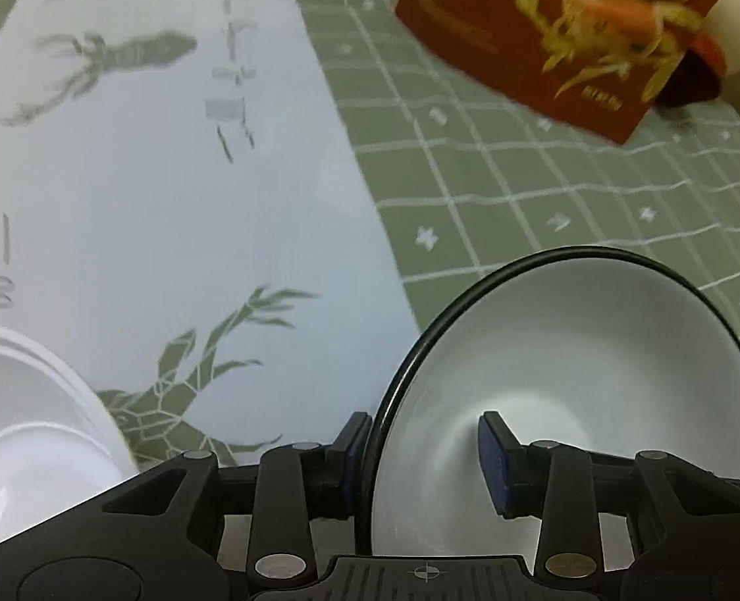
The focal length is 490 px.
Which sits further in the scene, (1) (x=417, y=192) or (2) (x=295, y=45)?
(2) (x=295, y=45)

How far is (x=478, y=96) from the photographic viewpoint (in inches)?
14.52

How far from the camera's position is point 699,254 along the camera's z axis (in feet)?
1.08

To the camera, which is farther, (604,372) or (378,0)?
(378,0)

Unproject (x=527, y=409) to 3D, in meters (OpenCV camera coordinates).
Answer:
(0.060, 0.042, 0.181)

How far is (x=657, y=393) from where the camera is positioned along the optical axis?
17.4 centimetres

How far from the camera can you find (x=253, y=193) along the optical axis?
0.895 feet

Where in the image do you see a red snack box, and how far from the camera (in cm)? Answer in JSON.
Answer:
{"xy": [588, 2], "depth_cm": 30.3}

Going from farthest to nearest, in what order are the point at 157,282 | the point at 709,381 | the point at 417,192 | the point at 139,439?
the point at 417,192 → the point at 157,282 → the point at 139,439 → the point at 709,381

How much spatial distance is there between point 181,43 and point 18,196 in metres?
0.18

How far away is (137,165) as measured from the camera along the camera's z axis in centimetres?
26.9

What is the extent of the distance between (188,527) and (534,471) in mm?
74

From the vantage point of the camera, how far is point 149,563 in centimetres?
5.9

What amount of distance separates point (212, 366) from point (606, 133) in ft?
1.19

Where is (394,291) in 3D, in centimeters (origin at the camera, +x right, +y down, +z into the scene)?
(1.2, -0.5, 25.9)

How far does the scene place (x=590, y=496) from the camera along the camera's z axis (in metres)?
0.08

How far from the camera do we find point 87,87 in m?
0.30

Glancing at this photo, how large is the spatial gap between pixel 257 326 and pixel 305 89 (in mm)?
185
